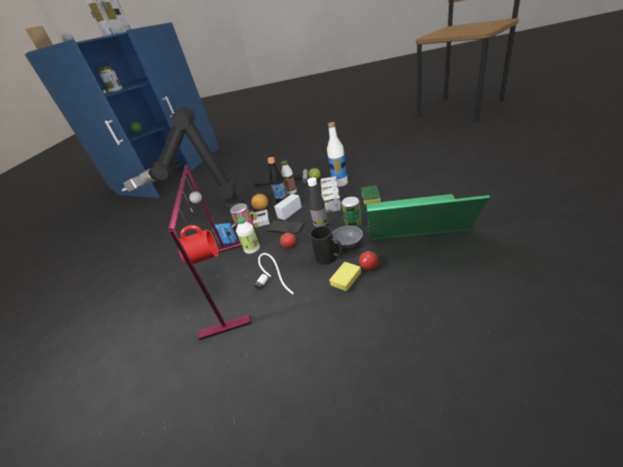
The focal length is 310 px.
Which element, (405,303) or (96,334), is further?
(96,334)

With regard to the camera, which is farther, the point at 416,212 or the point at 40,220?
the point at 40,220

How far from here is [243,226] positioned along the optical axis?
3.894ft

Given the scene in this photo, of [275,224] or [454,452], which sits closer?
[454,452]

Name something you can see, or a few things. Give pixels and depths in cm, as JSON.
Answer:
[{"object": "box", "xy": [261, 219], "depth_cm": 138.4}, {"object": "sponge", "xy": [371, 194], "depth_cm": 137.5}, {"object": "mug", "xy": [325, 245], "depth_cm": 105.6}]

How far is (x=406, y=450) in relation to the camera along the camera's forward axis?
2.041 ft

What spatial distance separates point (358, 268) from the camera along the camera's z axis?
101.6cm

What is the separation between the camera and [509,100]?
80.67 inches

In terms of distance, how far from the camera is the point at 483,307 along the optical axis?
84.9 cm

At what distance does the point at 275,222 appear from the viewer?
1375 millimetres

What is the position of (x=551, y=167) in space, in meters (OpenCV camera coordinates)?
(1.019, -0.279, 1.329)

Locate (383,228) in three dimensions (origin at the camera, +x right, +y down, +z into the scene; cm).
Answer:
(25.0, -1.8, 108.8)

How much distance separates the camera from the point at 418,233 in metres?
1.135

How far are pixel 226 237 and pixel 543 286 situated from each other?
110.2cm

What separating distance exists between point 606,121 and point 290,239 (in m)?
1.712

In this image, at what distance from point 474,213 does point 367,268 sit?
38.1cm

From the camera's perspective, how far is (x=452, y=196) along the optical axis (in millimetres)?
1275

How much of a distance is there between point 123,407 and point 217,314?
32.1cm
